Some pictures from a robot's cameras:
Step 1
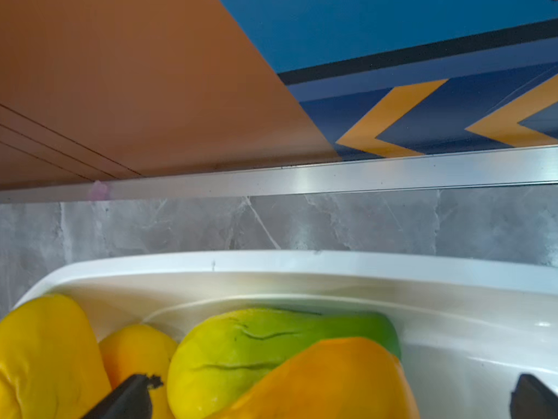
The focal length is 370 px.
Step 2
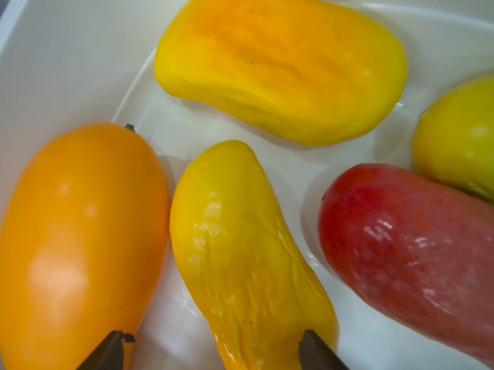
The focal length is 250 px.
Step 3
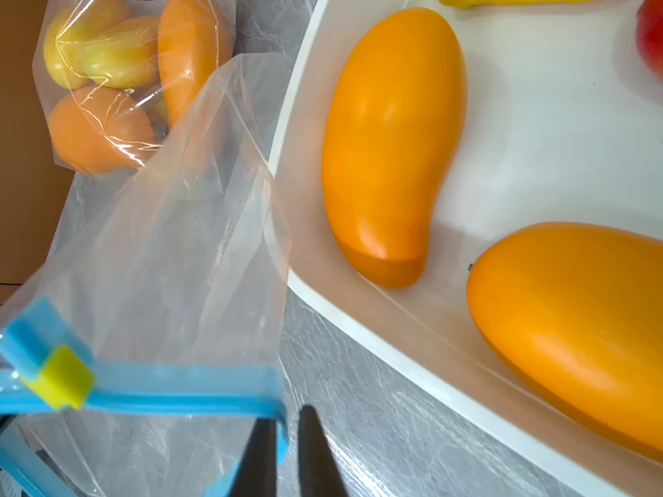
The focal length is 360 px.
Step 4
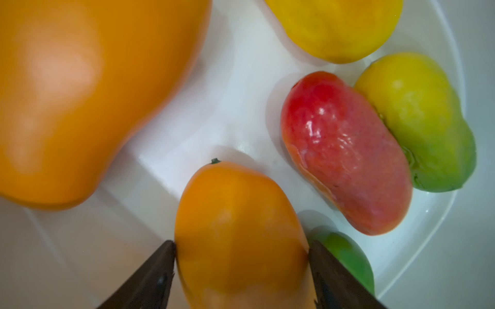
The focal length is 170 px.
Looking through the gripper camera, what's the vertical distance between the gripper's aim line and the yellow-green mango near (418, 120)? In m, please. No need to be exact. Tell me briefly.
Approximately 0.06 metres up.
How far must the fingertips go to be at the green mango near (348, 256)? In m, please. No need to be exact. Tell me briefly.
I'd put it at 0.08 metres.
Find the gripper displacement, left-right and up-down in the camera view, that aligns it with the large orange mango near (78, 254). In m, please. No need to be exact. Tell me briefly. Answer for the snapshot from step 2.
Just 0.06 metres left and 0.02 metres up.
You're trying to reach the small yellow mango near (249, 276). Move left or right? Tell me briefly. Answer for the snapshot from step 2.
The small yellow mango near (249, 276)? right.
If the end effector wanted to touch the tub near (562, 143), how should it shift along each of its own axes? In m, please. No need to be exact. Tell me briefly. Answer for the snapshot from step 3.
You'd move 0.16 metres right, 0.03 metres up and 0.14 metres forward.
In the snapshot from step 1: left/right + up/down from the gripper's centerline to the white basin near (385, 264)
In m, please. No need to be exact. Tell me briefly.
About 0.02 metres right and 0.00 metres up.
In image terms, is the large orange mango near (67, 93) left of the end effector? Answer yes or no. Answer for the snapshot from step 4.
yes
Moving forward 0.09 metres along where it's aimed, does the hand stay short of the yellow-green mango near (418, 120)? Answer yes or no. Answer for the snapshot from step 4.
no
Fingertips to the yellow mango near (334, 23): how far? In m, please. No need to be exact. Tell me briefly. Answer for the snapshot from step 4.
That's about 0.13 metres.
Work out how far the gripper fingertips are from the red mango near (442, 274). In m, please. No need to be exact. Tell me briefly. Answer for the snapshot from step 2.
Around 0.09 metres to the red mango near (442, 274).
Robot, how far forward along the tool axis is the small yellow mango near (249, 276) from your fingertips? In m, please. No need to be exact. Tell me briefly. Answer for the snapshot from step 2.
Close to 0.02 metres.
